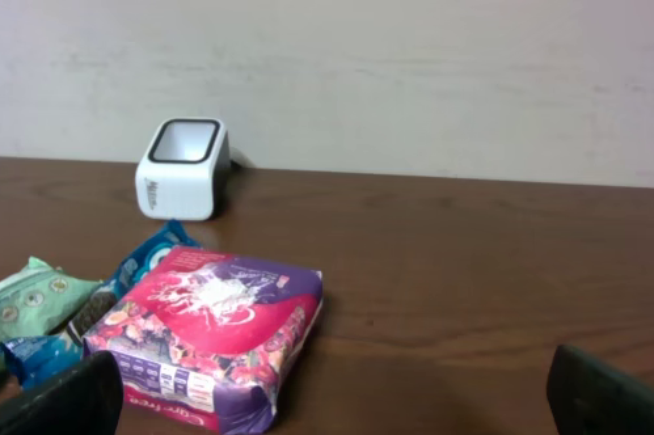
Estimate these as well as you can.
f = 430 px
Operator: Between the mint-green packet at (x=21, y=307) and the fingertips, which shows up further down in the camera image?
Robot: the fingertips
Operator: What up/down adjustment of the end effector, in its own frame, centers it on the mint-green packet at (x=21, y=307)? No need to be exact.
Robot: down by 0.11 m
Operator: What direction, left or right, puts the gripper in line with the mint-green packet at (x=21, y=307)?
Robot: left
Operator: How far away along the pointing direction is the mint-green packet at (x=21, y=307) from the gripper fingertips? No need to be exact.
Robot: 0.19 m
